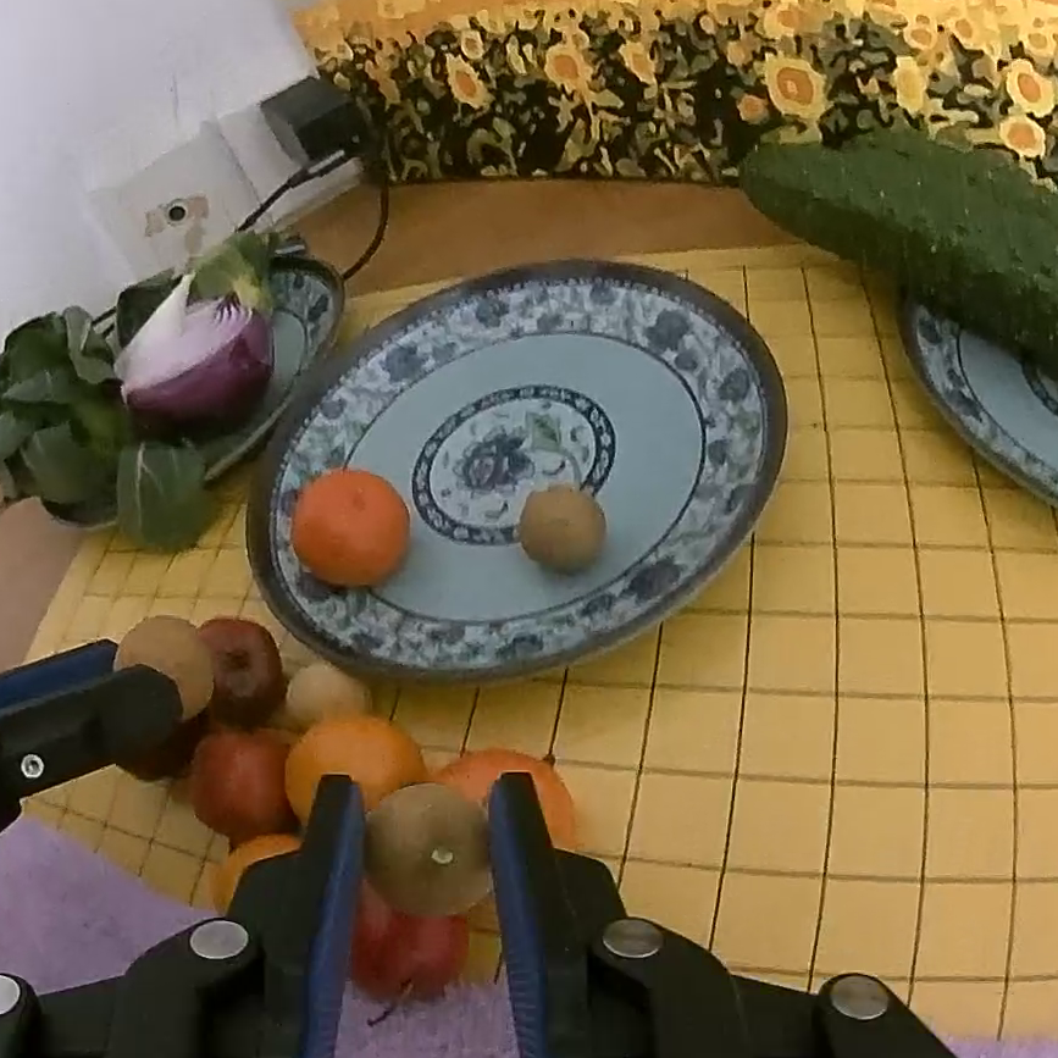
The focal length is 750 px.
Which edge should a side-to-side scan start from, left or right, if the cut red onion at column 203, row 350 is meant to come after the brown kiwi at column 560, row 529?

Right

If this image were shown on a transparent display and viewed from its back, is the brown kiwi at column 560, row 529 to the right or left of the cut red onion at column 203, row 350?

Left

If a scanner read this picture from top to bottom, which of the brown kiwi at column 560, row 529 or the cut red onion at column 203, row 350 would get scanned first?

The cut red onion

